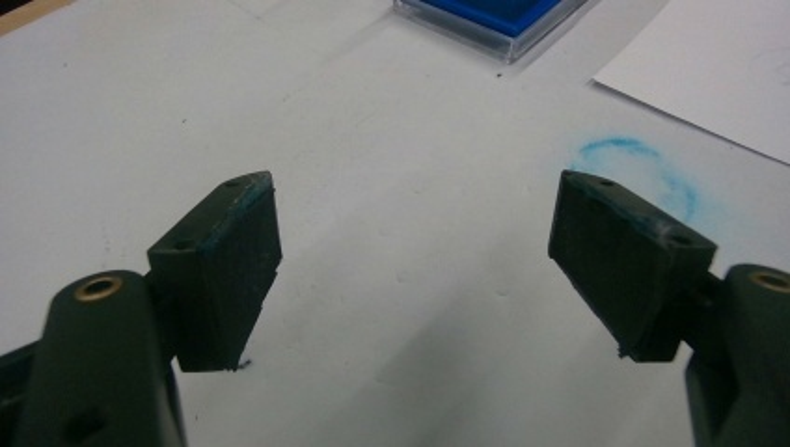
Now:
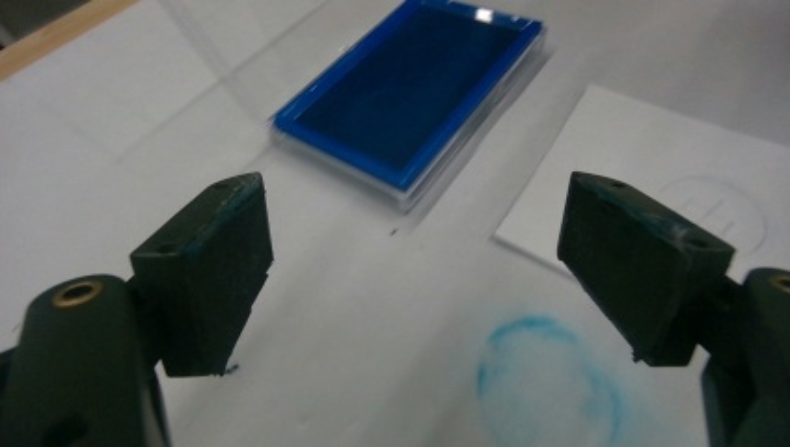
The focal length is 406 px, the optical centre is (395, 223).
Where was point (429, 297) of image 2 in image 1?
[529, 120]
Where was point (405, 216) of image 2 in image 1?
[510, 65]
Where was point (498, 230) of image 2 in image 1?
[594, 77]
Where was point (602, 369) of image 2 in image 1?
[681, 176]
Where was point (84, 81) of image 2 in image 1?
out of view
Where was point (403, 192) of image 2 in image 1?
[513, 38]
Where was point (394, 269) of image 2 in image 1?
[498, 100]
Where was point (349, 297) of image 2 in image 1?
[458, 116]
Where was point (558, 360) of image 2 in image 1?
[641, 168]
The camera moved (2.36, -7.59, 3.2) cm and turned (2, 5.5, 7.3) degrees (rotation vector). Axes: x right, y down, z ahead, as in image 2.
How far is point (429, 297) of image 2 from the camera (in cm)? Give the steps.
Same point in image 1: (529, 120)
Lens distortion: small
Without the rotation = (529, 120) rotated by (-2, -5.5, -7.3) degrees = (473, 124)
Parallax in y = 124 - 297 = -173 px
Pixels from centre = 124 - 223 = -99 px
Depth = (focal length * move down - pixels from centre * move ahead) / parallax = (406 * (-7.59) - (-99) * 3.2) / (-173) = (-3081.54 - (-316.8)) / (-173) = -2764.74 / (-173) = 16.0 cm
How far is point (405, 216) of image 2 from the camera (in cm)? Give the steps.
Same point in image 1: (510, 65)
Lens distortion: small
Without the rotation = (510, 65) rotated by (-2, -5.5, -7.3) degrees = (449, 74)
Parallax in y = 74 - 216 = -142 px
Pixels from centre = 74 - 223 = -149 px
Depth = (focal length * move down - pixels from centre * move ahead) / parallax = (406 * (-7.59) - (-149) * 3.2) / (-142) = (-3081.54 - (-476.8)) / (-142) = -2604.74 / (-142) = 18.3 cm
